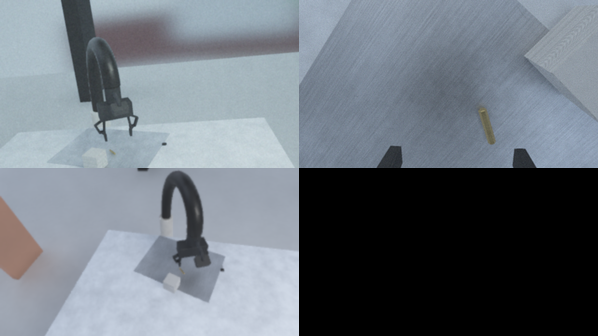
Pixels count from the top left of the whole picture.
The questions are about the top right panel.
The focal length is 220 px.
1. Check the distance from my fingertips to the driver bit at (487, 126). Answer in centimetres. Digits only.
5.6
